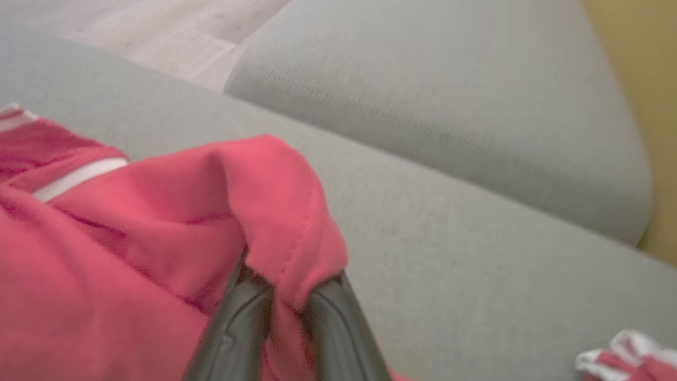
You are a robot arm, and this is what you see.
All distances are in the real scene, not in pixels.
How much distance lies between pixel [455, 368] and pixel [211, 7], point to point? Answer in a sentence.
=> Measured point to point, pixel [455, 368] and pixel [211, 7] are 55.8 inches apart.
Tell me which of pixel [656, 23] and pixel [607, 254] is more distant from the lens. Answer in a sentence.
=> Comparing pixel [607, 254] and pixel [656, 23], the more distant object is pixel [656, 23].
Ranking pixel [455, 368] and pixel [211, 7] by distance from the camera, which comes out farther? Answer in a sentence.
=> Of pixel [455, 368] and pixel [211, 7], the one farther from the camera is pixel [211, 7].
Would you say pixel [133, 50] lies more than 30 inches from where the camera is?
=> Yes.
Find the depth of pixel [239, 21]. Answer in a sentence.
=> Pixel [239, 21] appears at a camera distance of 49.3 inches.
At what distance from the camera does pixel [619, 93] appear? Answer in a sentence.
=> The scene depth at pixel [619, 93] is 23.3 inches.
Judging from the image, how far is pixel [619, 93] from pixel [656, 23]? Answer in a sentence.
=> From pixel [619, 93] to pixel [656, 23] it is 7.7 inches.
